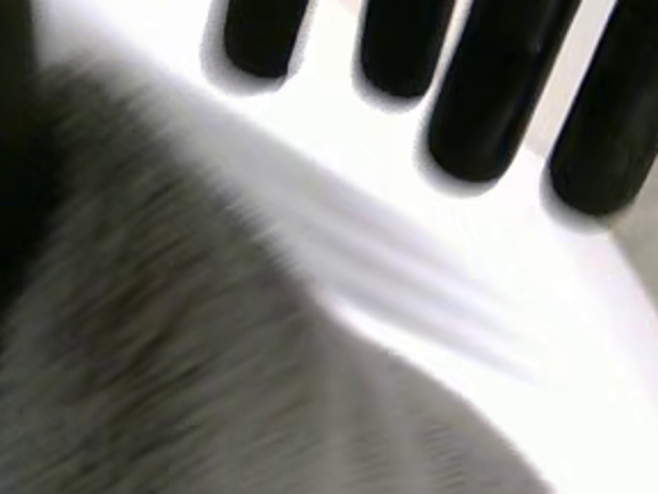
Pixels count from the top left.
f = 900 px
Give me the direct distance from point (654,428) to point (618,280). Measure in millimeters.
214
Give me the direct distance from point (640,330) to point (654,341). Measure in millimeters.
15
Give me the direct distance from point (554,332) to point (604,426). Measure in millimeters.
67
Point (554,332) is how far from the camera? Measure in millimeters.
538
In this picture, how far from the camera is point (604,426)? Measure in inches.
19.4
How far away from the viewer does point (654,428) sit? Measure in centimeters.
55.4
